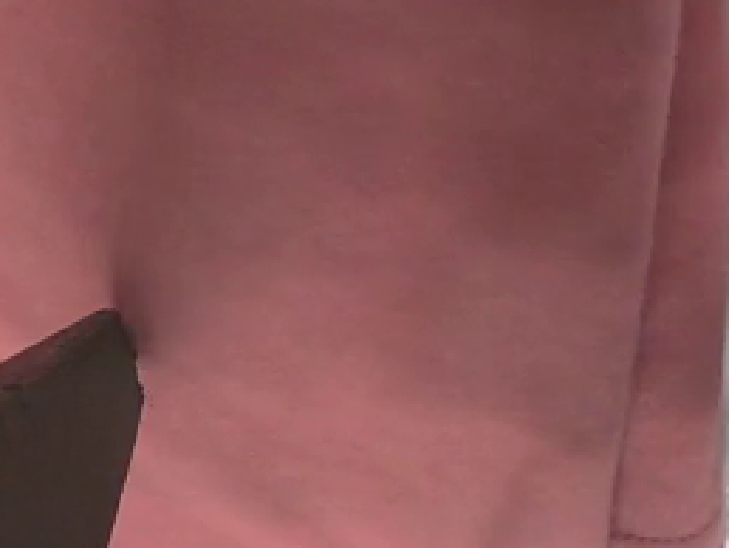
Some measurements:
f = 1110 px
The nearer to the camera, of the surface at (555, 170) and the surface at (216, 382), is the surface at (555, 170).
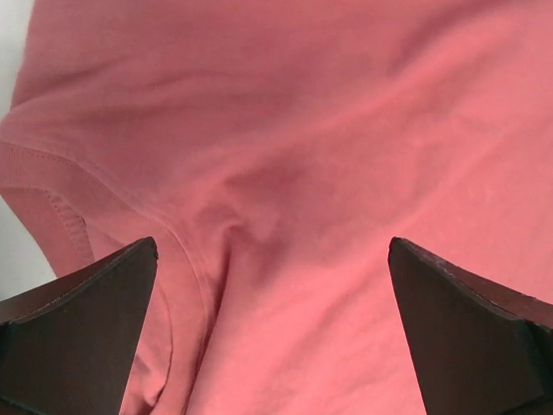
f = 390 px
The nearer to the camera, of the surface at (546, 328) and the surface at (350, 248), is the surface at (546, 328).
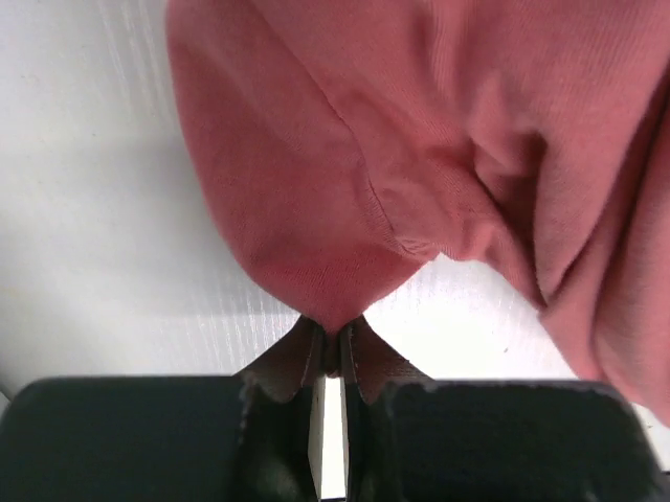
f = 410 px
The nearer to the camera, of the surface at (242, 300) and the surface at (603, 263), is the surface at (603, 263).
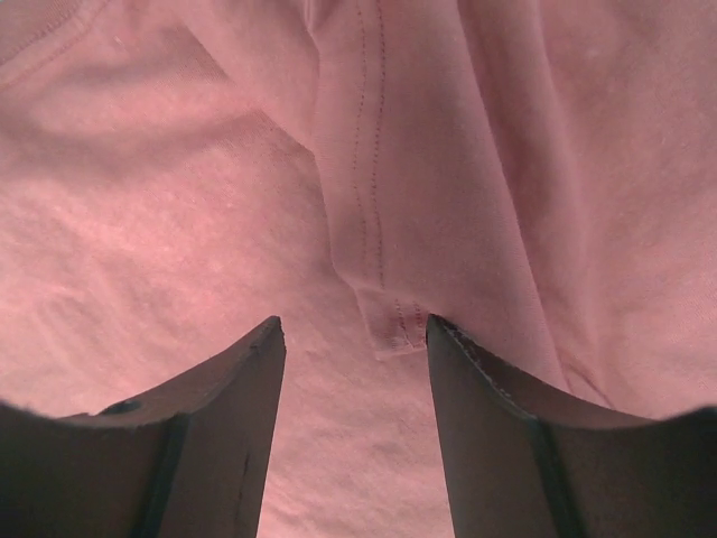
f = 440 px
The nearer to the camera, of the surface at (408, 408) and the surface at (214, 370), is the surface at (214, 370).
